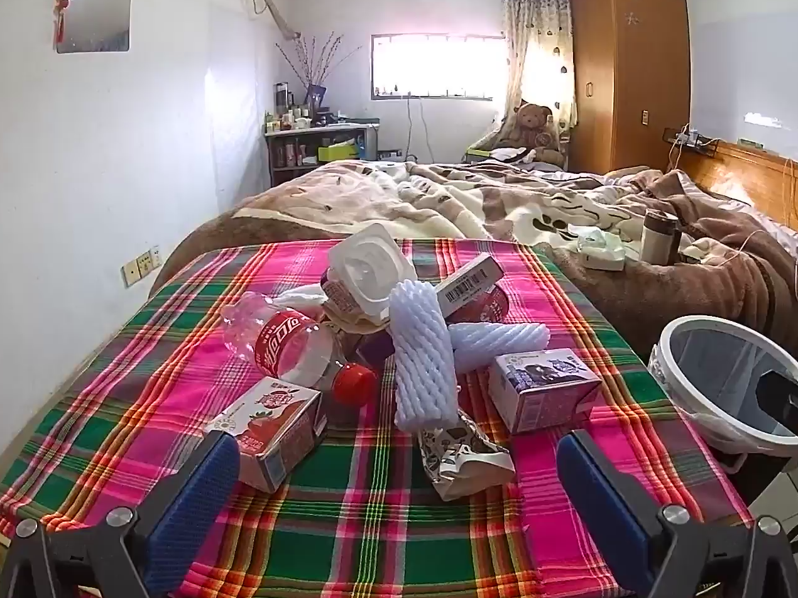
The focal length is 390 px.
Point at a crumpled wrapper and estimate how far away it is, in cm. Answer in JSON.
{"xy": [462, 456], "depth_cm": 20.9}
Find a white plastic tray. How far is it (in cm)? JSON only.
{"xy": [368, 268], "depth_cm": 29.5}
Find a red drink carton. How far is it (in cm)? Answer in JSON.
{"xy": [274, 428], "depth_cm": 22.0}
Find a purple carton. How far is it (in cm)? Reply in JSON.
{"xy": [544, 387], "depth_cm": 24.2}
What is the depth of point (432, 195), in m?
1.057
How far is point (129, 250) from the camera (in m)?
1.212
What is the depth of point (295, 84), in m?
2.352
